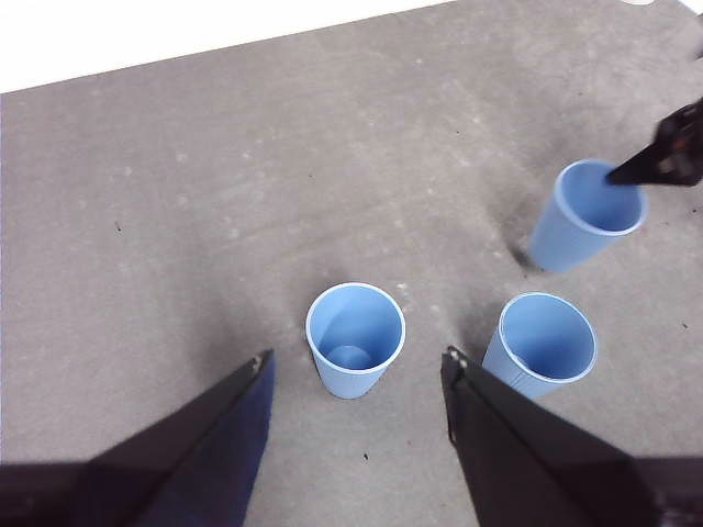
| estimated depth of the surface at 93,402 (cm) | 47 |
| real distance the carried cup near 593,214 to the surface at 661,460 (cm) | 53 |
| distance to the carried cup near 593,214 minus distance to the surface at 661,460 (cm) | 48 |
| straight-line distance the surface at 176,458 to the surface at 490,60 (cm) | 85 |
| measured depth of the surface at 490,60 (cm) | 81 |
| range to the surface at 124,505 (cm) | 6 |
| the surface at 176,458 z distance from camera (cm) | 8 |
